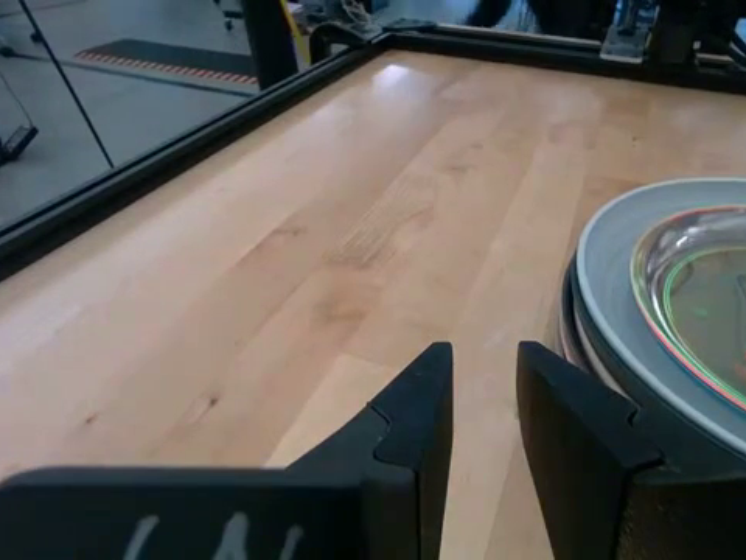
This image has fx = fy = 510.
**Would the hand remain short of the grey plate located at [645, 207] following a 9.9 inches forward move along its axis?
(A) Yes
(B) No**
(B)

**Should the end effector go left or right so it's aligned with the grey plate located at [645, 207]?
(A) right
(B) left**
(A)

